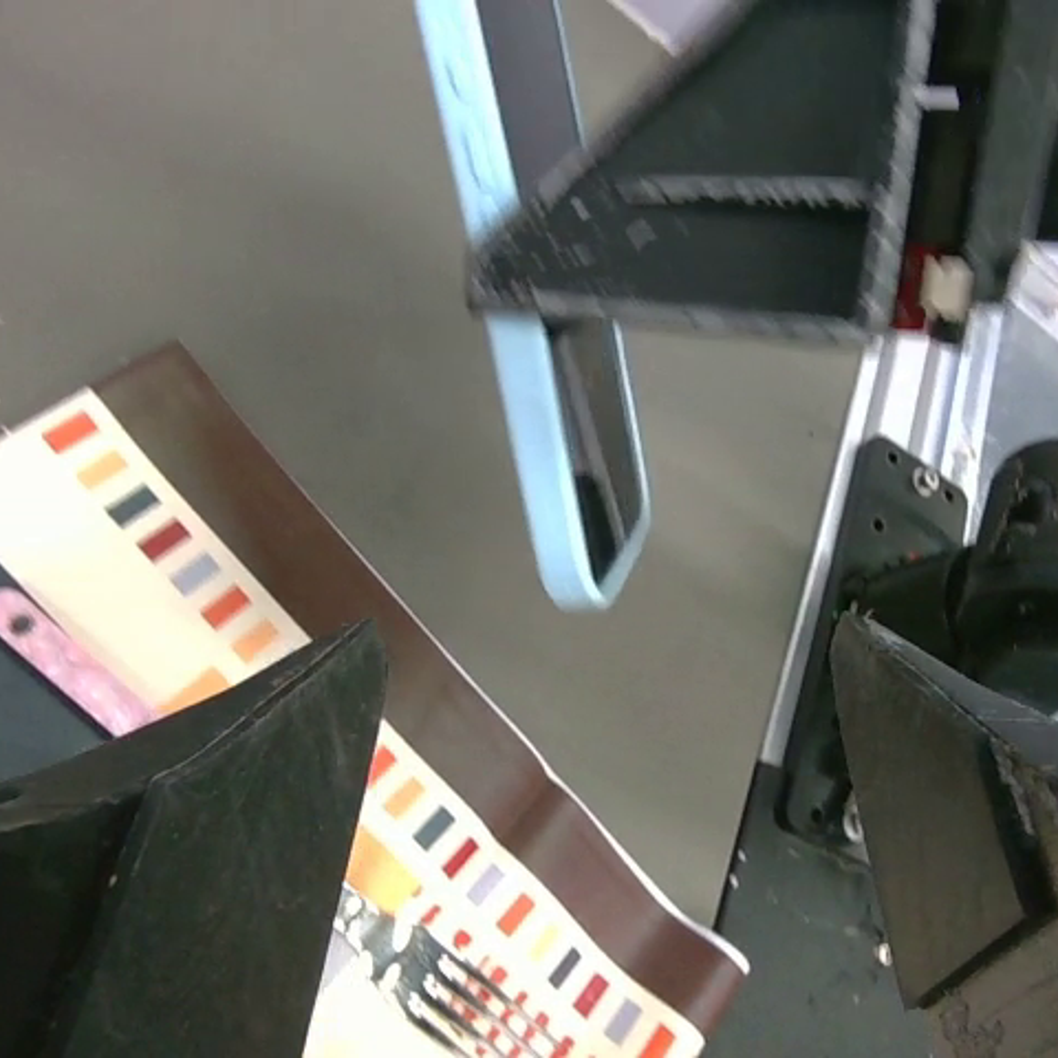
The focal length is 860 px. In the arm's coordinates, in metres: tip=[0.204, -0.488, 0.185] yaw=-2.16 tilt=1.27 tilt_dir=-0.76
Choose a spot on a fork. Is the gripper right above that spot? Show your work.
Fork: at (428, 981)
Going straight down, the gripper lands at: (382, 740)
Error right in the picture ≈ 0.022 m
Error up in the picture ≈ -0.074 m
Picture right, in the arm's axes = (cos(yaw), sin(yaw)) = (cos(-2.16), sin(-2.16)) = (-0.556, -0.831)
Picture up, in the arm's axes = (-sin(yaw), cos(yaw)) = (0.831, -0.556)
Move = error right × picture right + error up × picture up = 0.022 × (-0.556, -0.831) + (-0.074) × (0.831, -0.556) = (-0.074, 0.023) m
Goal = tip + move = (0.204, -0.488) + (-0.074, 0.023) = (0.130, -0.465) m
Length of the move = √((-0.074)² + 0.023²) = 0.077 m
Lined up (within 0.02 m)? 0.077 ≥ 0.02, so no
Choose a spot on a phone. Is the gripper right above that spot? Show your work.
Phone: at (497, 60)
Going straight down, the gripper lands at: (382, 740)
Error right in the picture ≈ -0.029 m (measured parallel to the ground, though from here the point appears right of the landing spot)
Error up in the picture ≈ 0.107 m
Picture right, in the arm's axes = (cos(yaw), sin(yaw)) = (cos(-2.16), sin(-2.16)) = (-0.556, -0.831)
Picture up, in the arm's axes = (-sin(yaw), cos(yaw)) = (0.831, -0.556)
Move = error right × picture right + error up × picture up = -0.029 × (-0.556, -0.831) + 0.107 × (0.831, -0.556) = (0.105, -0.035) m
Goal = tip + move = (0.204, -0.488) + (0.105, -0.035) = (0.309, -0.523) m
Length of the move = √(0.105² + (-0.035)²) = 0.111 m
Lined up (within 0.02 m)? 0.111 ≥ 0.02, so no
